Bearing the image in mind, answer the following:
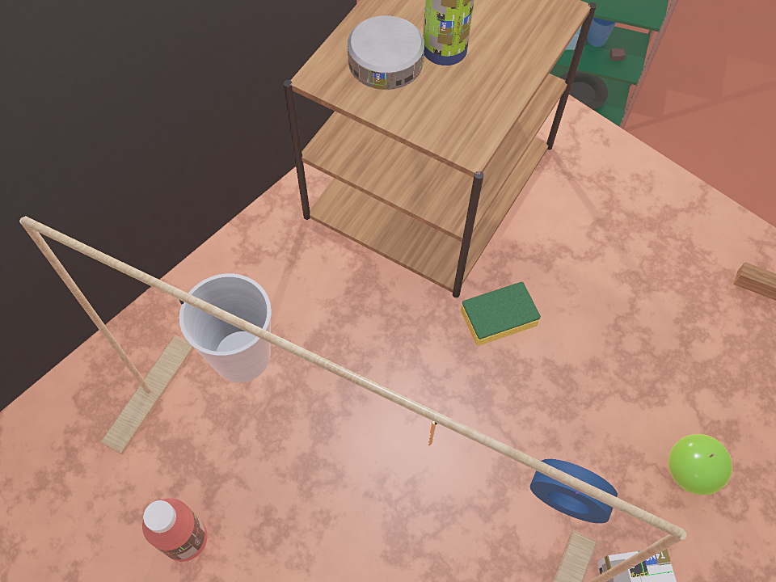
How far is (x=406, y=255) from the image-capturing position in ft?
3.531

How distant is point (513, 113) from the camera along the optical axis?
2.818ft

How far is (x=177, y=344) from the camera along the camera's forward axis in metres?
1.006

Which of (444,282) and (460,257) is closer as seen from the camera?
(460,257)

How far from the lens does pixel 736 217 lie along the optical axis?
112.3 centimetres

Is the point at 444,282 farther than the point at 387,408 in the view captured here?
Yes

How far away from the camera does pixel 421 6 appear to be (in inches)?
36.77

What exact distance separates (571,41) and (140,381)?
5.194 ft

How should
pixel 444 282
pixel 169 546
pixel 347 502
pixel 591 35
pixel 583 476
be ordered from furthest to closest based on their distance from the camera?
pixel 591 35, pixel 444 282, pixel 347 502, pixel 169 546, pixel 583 476

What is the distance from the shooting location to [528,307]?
102.0cm

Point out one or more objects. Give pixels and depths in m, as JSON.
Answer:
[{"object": "sponge", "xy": [499, 313], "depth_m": 1.015}, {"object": "can", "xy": [385, 52], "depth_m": 0.851}]

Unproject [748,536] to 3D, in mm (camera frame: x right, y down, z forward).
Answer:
(421, 286, 914)

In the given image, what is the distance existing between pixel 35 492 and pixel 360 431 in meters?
0.392

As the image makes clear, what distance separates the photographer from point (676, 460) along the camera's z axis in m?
0.908

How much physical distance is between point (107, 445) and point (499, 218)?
59.6cm

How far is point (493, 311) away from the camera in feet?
3.334

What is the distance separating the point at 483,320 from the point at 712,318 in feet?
1.024

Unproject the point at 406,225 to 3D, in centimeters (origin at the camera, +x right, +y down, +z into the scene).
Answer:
(2.7, -9.1, 109.8)
